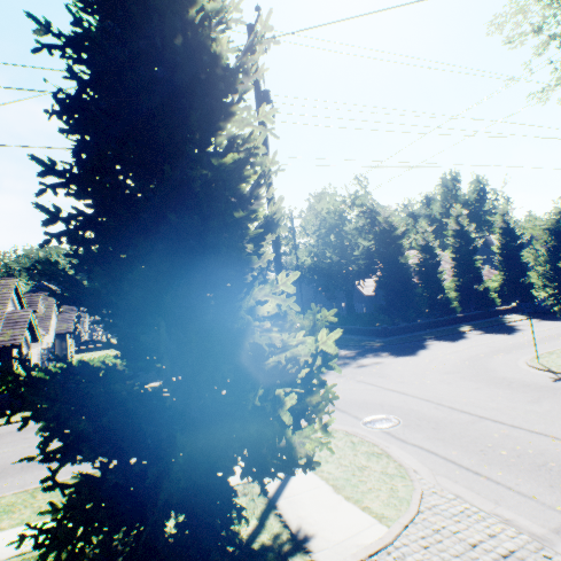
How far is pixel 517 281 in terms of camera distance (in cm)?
3625

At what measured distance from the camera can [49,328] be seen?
1434 inches

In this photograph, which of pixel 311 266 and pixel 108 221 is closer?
pixel 108 221

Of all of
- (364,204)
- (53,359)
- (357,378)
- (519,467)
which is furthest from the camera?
(364,204)

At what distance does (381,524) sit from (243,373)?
354 cm

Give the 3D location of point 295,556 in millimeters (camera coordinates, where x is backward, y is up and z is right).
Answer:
(-5884, -4246, 238)

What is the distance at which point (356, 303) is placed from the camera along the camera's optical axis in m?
48.0

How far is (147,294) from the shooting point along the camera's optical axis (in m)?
5.78

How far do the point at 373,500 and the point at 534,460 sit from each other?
12.3 feet

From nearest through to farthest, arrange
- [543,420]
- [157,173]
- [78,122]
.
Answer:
[78,122]
[157,173]
[543,420]

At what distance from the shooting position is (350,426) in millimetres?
11197

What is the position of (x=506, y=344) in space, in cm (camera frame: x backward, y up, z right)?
(-2046, -356, 1270)

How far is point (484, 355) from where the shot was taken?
18.5 m

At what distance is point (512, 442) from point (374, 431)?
3378mm

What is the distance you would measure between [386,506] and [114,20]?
8959 millimetres

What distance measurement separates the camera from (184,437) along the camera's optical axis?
4.84 m

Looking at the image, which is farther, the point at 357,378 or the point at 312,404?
the point at 357,378

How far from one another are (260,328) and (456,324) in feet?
98.3

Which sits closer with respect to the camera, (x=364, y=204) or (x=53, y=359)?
(x=53, y=359)

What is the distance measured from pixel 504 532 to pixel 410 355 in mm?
15576

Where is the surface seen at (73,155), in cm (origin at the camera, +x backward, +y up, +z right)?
(-530, 182, -298)

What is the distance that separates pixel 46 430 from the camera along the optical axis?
4157mm

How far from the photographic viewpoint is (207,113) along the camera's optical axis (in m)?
6.54
